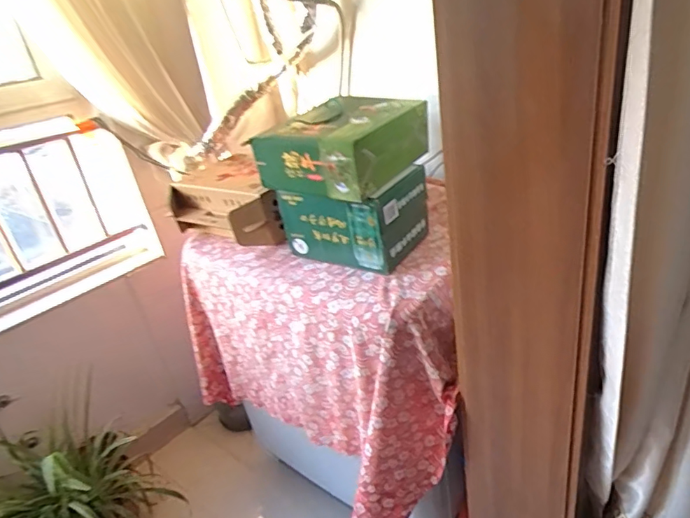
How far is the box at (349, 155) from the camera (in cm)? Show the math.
Opposite edges: (248, 141), (425, 152)
Real span ≈ 39.4 cm
Apparent span = √((425 - 248)² + (152 - 141)²) = 177 px
Focal length ≈ 490 px
Depth = focal length · real span / apparent span = 490 · 39.4 / 177 = 109.1 cm
